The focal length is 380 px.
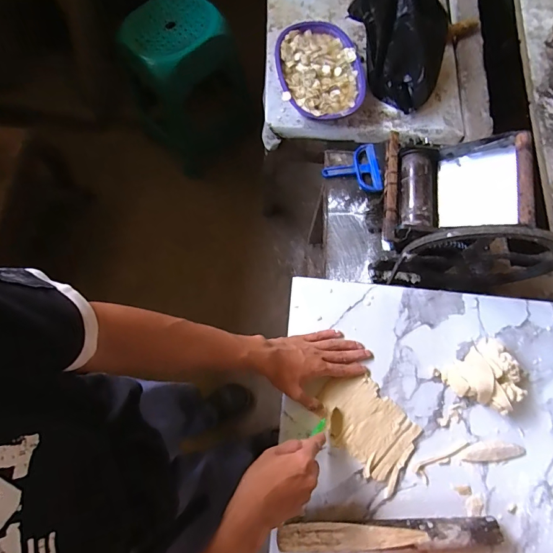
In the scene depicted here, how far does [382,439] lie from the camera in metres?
0.58

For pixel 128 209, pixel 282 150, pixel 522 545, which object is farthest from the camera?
pixel 128 209

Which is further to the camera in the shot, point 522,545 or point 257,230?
point 257,230

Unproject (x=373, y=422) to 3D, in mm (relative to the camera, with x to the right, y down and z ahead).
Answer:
(150, 225, 586)

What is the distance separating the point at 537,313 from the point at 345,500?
0.45m

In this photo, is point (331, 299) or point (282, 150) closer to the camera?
point (331, 299)

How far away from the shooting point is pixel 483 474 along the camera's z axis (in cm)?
57.5

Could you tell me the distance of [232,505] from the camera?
411 millimetres

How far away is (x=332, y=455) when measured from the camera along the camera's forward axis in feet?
1.87

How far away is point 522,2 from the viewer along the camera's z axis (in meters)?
1.14

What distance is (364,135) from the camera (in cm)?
105.9

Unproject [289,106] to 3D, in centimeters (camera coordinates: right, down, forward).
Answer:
(3.5, -46.5, 104.1)

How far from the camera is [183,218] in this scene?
1.81 meters

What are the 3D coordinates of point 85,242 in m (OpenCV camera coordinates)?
(-0.849, -0.150, 1.686)

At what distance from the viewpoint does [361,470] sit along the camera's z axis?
1.864ft

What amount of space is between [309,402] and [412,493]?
0.20m

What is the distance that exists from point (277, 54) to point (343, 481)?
3.467 feet

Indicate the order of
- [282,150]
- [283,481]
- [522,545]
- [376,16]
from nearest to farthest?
1. [283,481]
2. [522,545]
3. [376,16]
4. [282,150]

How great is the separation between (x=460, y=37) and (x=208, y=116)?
931 millimetres

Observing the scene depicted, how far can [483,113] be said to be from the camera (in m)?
1.06

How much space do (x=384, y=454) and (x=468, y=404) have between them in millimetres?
159

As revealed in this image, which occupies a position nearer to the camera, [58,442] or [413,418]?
[58,442]

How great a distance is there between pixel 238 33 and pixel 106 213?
3.023 feet
